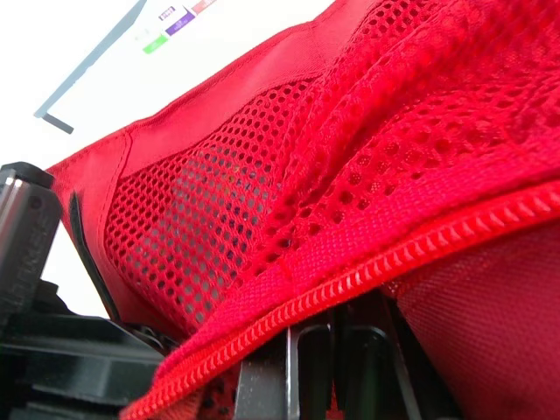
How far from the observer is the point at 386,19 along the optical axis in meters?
0.12

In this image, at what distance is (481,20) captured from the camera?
8.9 cm

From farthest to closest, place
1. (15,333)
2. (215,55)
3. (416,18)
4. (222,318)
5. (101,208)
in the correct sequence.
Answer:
(215,55) → (101,208) → (416,18) → (15,333) → (222,318)

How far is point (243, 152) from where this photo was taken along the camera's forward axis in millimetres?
135

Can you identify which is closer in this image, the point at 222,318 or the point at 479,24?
the point at 222,318

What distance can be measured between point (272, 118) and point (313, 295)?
0.10 metres

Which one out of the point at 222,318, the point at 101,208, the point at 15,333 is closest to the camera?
the point at 222,318

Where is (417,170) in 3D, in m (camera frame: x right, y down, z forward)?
(0.031, -0.009, 0.076)

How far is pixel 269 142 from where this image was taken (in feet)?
0.43

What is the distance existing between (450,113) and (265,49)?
11.0 cm

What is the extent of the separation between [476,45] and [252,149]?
0.263ft

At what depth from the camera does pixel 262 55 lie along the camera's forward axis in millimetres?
163

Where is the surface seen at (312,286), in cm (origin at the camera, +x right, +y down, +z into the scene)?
(0.6, 1.3, 6.2)

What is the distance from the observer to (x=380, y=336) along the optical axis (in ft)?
0.20

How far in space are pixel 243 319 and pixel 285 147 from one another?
74mm

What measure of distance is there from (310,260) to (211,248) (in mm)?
59

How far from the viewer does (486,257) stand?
64mm

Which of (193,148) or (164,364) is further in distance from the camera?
(193,148)

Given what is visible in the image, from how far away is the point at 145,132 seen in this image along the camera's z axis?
0.17 metres

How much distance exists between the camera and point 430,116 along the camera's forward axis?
0.273ft

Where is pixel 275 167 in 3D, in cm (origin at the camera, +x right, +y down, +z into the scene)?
(-0.2, -1.6, 12.3)

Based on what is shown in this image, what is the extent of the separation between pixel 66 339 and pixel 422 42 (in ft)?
0.40
